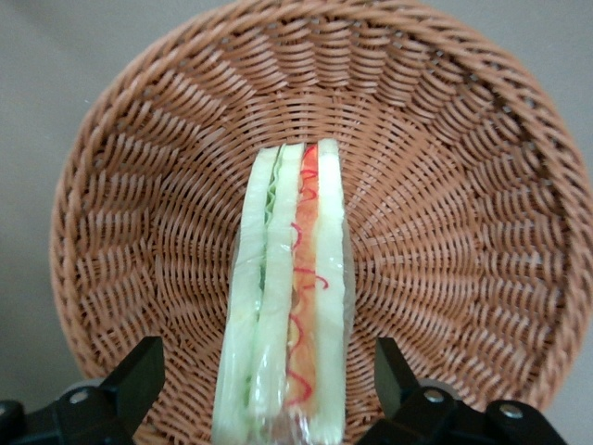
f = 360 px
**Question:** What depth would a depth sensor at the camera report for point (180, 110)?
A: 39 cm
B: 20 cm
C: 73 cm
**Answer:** B: 20 cm

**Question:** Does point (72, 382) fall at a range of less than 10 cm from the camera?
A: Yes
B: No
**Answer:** B: No

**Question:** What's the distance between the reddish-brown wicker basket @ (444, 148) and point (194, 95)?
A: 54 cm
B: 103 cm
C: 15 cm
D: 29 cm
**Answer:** C: 15 cm

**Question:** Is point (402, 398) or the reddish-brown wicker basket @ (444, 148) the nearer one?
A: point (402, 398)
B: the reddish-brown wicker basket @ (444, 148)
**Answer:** A: point (402, 398)

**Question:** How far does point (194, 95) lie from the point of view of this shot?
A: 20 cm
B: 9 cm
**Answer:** A: 20 cm

